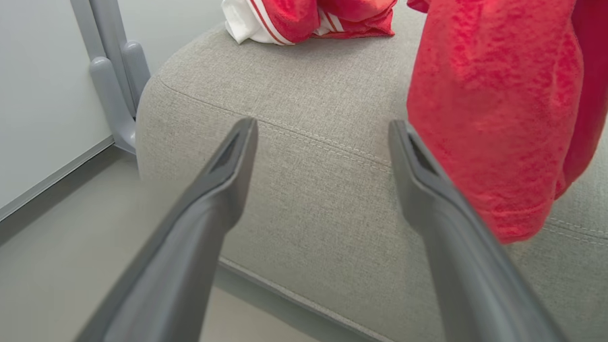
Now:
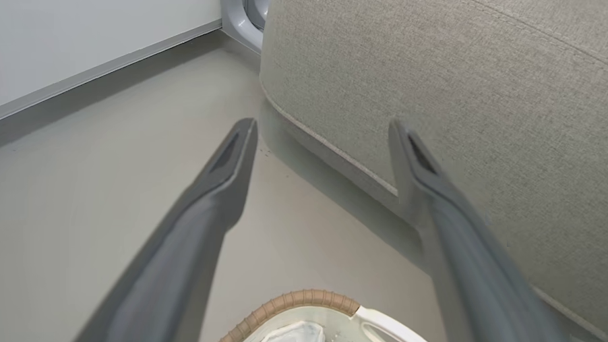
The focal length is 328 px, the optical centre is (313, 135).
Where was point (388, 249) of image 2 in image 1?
[306, 334]
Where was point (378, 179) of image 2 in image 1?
[269, 280]
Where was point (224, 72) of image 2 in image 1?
[128, 182]
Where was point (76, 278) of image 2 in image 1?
out of view
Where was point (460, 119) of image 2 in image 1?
[305, 229]
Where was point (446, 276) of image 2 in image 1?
on the gripper
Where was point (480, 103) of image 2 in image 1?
[314, 216]
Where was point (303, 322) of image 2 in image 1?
out of view
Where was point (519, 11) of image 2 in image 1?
[324, 135]
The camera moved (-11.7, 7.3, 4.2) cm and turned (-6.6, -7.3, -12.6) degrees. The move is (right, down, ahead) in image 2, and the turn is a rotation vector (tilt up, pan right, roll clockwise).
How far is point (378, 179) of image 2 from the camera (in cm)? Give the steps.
In image 1: (269, 280)
Lens distortion: small
Without the rotation = (269, 280) rotated by (6.6, 7.3, 12.6) degrees = (287, 228)
Shift in x = 287 - 378 = -91 px
Pixels from centre = 287 - 313 = -26 px
Depth = (focal length * move right - pixels from centre * move ahead) / shift = (328 * (-11.7) - (-26) * 4.2) / (-91) = (-3837.6 - (-109.2)) / (-91) = -3728.4 / (-91) = 41.0 cm
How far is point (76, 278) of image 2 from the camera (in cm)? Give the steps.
In image 1: out of view, so can't triangulate
Estimated depth ~ 37.9 cm
